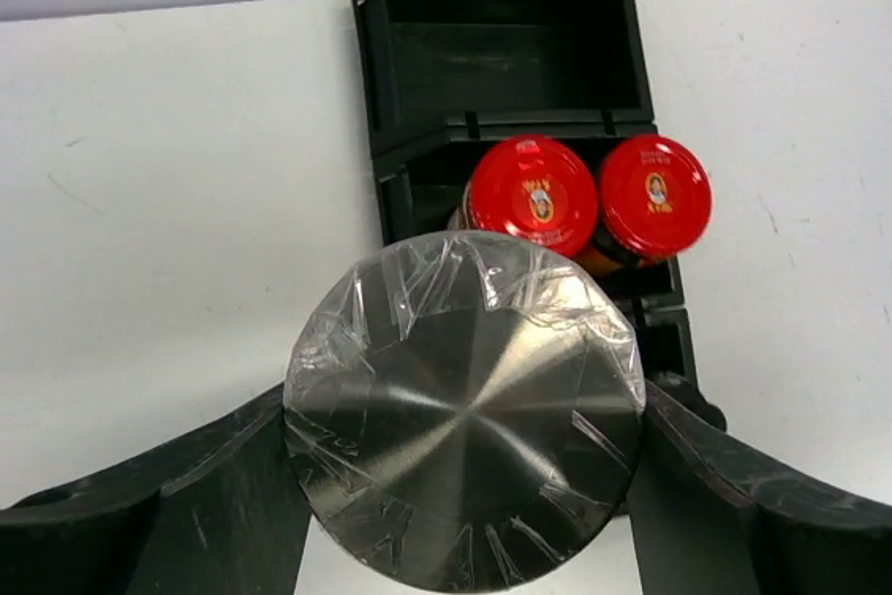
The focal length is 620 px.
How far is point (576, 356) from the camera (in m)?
0.11
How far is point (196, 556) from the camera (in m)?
0.08
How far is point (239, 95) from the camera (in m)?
0.41
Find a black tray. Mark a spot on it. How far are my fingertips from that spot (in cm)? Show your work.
Where the fingertips would meet: pixel (471, 387), depth ≈ 14.9 cm
Black tray: pixel (483, 34), depth ≈ 46.2 cm
Ahead = object depth − fingertip depth = 46.2 − 14.9 = 31.3 cm
Right of the fingertips ≈ -0.3 cm
Down from the fingertips ≈ -22.9 cm
Total distance = √(ahead² + right² + down²) = √(31.3² + (-0.3)² + (-22.9)²) = 38.8 cm
